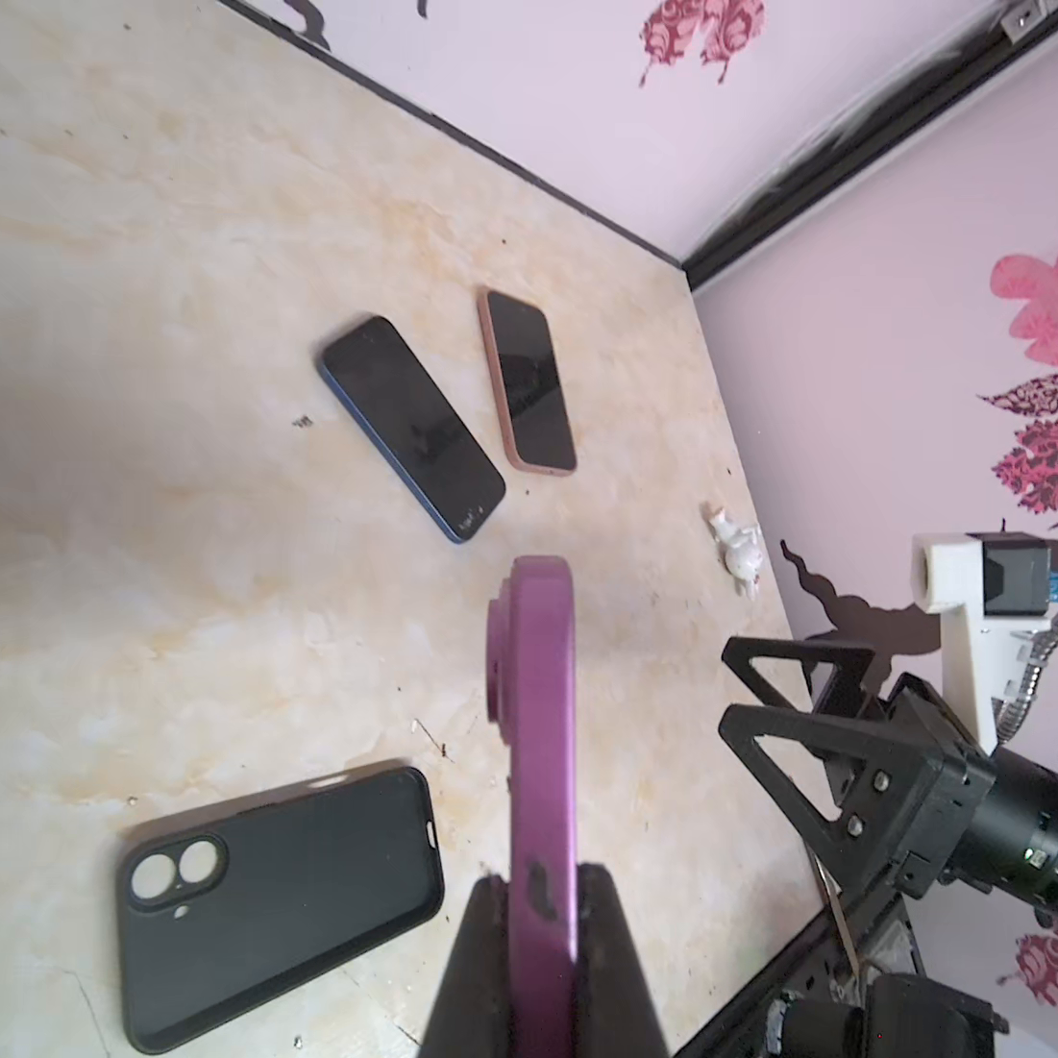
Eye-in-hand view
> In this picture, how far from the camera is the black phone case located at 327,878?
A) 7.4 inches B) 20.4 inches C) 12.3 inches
C
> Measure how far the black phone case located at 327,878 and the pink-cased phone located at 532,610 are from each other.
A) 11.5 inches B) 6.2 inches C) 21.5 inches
A
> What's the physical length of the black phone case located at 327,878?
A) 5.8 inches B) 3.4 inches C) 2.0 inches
A
